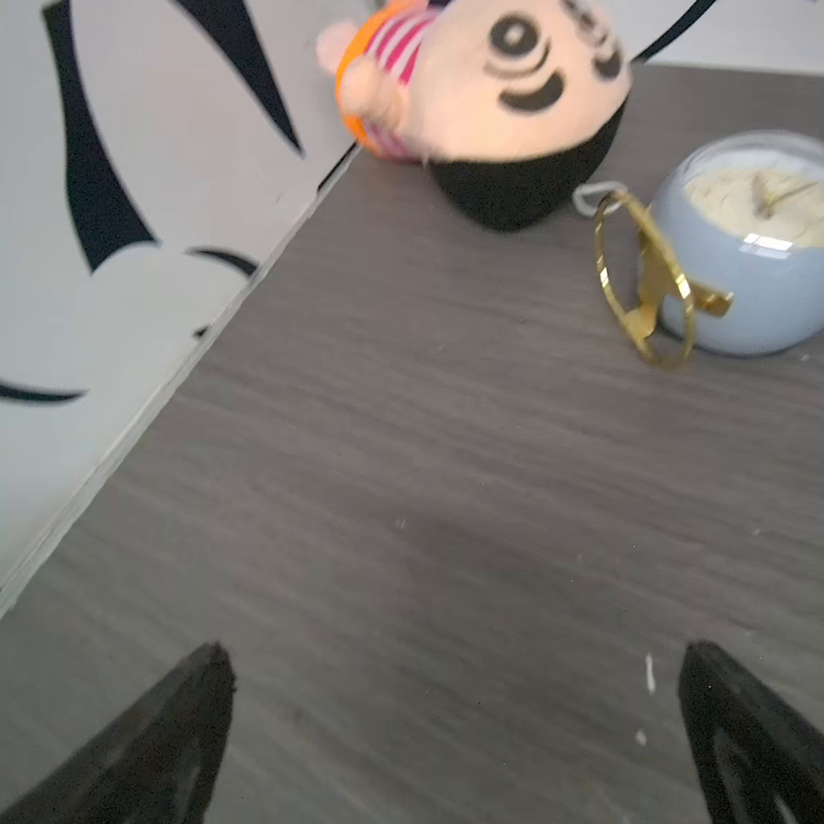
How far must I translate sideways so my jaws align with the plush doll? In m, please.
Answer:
Just about 0.017m to the right.
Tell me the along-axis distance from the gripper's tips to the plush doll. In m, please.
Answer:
About 0.191m.
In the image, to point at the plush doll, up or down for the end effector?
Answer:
Up.
